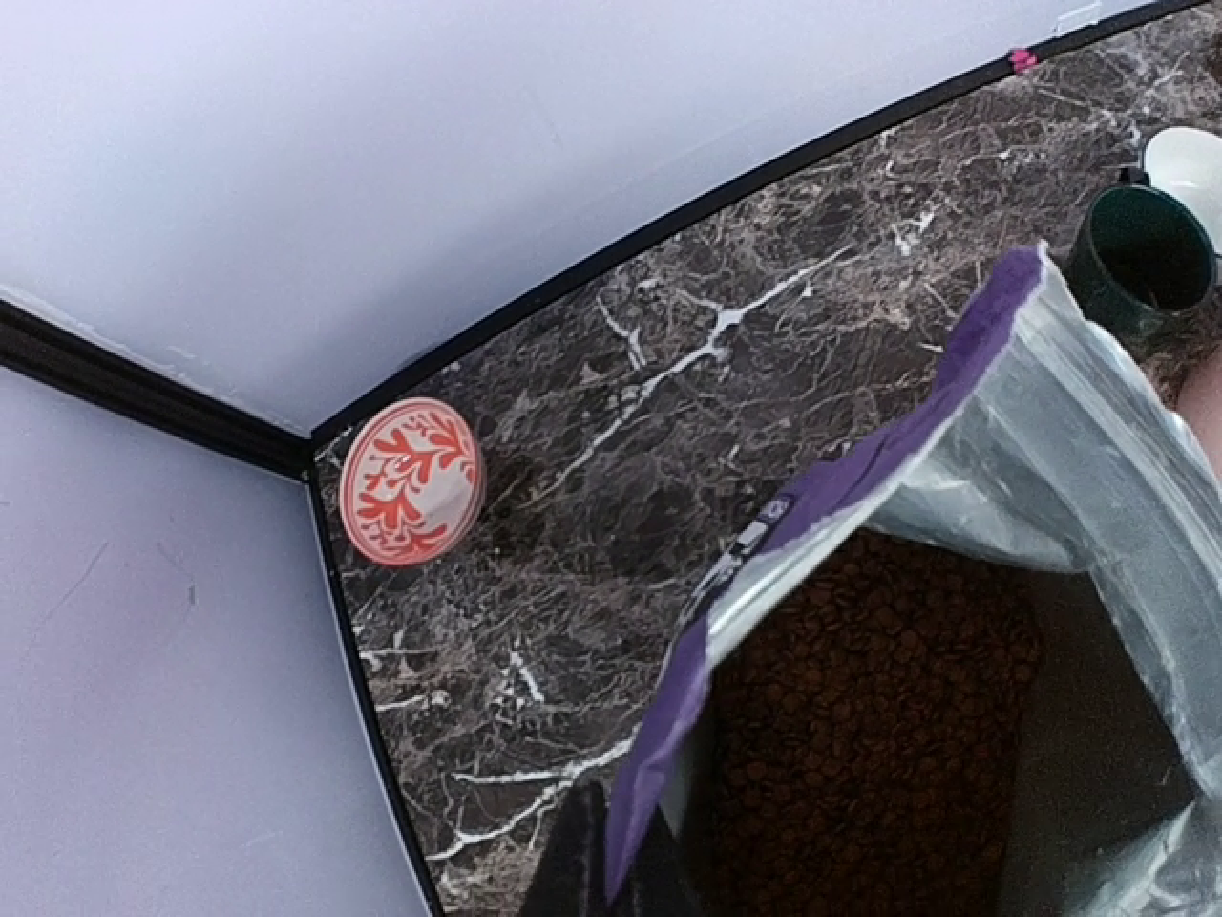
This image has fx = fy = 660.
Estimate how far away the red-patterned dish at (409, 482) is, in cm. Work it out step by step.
True span ≈ 11.3 cm
Opposite edges: (411, 398), (411, 564)
Apparent span = 564 - 398 = 166 px
Depth = focal length · true span / apparent span = 660 · 11.3 / 166 = 44.9 cm
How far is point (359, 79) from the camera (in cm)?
30.7
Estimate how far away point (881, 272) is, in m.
0.40
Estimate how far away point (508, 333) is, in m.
0.50
